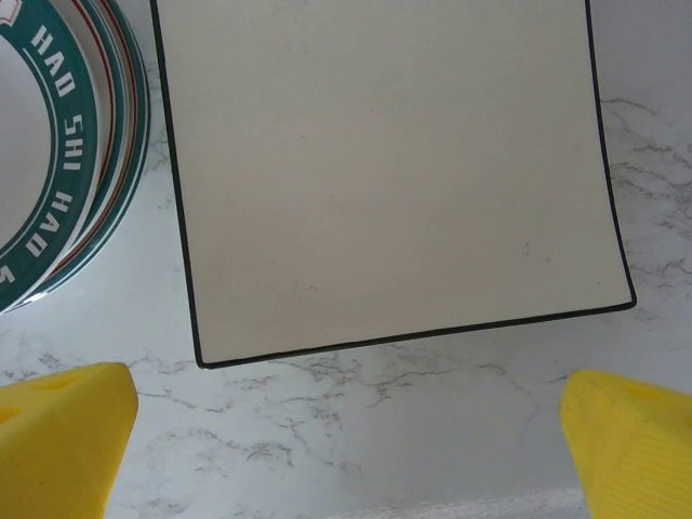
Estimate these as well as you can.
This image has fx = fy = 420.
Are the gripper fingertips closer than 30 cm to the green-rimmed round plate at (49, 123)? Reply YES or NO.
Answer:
YES.
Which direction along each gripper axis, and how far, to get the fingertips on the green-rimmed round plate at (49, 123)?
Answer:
Left: 13.7 cm, up: 3.2 cm and forward: 12.4 cm.
